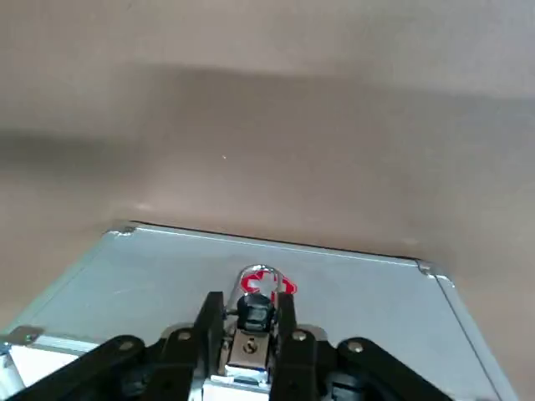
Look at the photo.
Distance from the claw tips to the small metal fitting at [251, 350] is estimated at 0.9 inches.
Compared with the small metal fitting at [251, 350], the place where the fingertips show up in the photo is higher.
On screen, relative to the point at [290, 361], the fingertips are higher.
